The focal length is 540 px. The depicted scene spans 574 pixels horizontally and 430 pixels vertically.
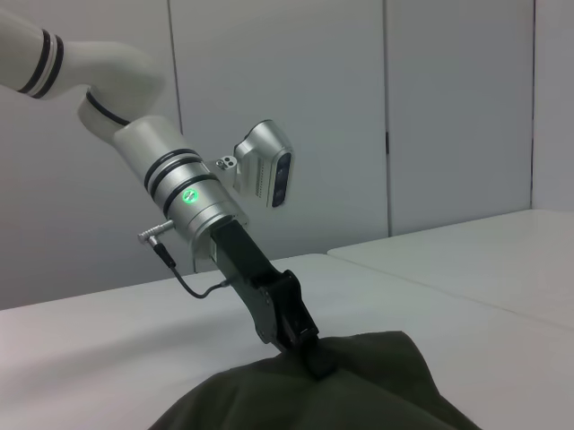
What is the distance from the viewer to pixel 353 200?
3.554 feet

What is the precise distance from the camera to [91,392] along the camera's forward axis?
1.616 ft

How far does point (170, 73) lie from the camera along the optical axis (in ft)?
3.310

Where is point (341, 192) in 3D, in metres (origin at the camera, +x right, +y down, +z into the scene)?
(0.098, -0.050, 1.076)

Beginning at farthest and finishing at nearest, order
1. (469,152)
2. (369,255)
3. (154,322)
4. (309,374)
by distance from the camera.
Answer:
(469,152), (369,255), (154,322), (309,374)

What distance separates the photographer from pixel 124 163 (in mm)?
1022

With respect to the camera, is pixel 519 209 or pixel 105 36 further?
pixel 519 209

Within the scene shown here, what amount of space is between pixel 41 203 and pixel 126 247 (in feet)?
0.563

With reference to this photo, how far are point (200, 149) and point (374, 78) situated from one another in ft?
1.176

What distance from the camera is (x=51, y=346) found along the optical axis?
0.613 meters

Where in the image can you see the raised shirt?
(368, 394)

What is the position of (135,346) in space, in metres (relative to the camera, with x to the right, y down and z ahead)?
(-0.170, 0.141, 0.598)

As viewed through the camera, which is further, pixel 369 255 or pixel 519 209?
pixel 519 209

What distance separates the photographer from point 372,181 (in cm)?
108.2

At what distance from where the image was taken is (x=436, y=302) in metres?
0.687

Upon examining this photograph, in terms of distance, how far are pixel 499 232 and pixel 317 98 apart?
44.1cm

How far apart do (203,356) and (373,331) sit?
18.7cm

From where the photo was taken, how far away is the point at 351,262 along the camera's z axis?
0.918 m
